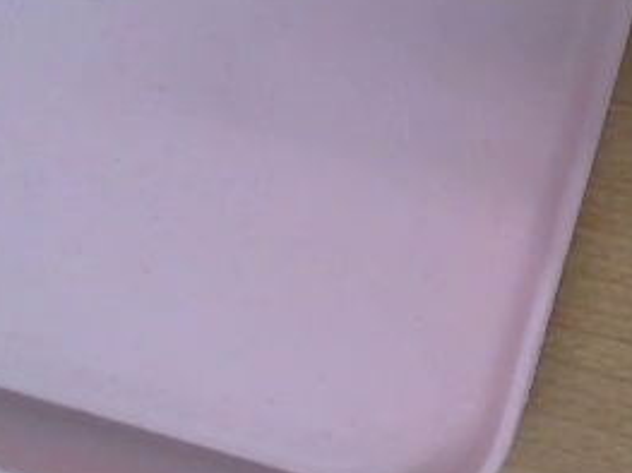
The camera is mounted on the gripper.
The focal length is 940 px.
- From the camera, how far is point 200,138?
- About 17.7 centimetres.
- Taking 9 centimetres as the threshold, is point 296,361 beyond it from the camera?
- Yep.
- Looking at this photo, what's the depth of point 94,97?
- About 18.2 centimetres.
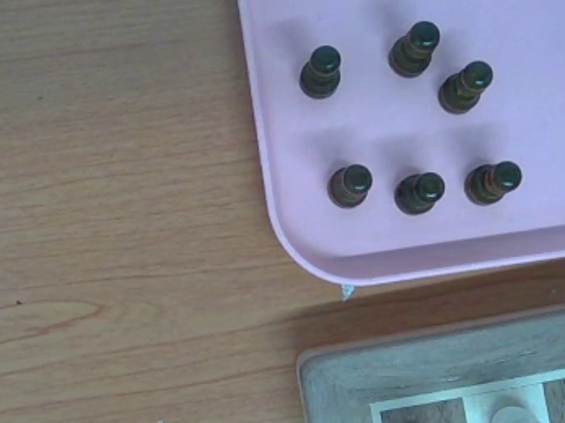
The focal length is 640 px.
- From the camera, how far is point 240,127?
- About 25.9 centimetres.
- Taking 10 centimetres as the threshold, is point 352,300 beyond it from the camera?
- Yep.
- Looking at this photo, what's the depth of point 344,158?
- About 25.7 centimetres.
